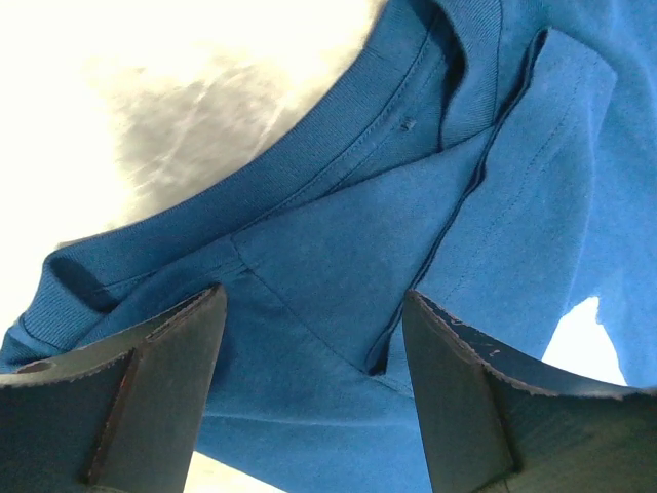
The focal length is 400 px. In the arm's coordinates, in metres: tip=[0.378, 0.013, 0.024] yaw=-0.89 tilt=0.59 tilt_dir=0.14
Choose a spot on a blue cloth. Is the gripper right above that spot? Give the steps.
Blue cloth: pixel (473, 168)
Spot straight below the gripper: (301, 282)
Gap right in the picture ≈ 0.075 m
Gap up in the picture ≈ 0.041 m
Picture right, in the arm's axes = (cos(yaw), sin(yaw)) = (cos(-0.89), sin(-0.89)) = (0.629, -0.777)
Picture up, in the arm's axes = (-sin(yaw), cos(yaw)) = (0.777, 0.629)
Move = gap right × picture right + gap up × picture up = 0.075 × (0.629, -0.777) + 0.041 × (0.777, 0.629) = (0.079, -0.032) m
Goal = tip + move = (0.378, 0.013) + (0.079, -0.032) = (0.457, -0.019) m
Length of the move = √(0.079² + (-0.032)²) = 0.085 m
Lined up (within 0.02 m)? 0.085 ≥ 0.02, so no
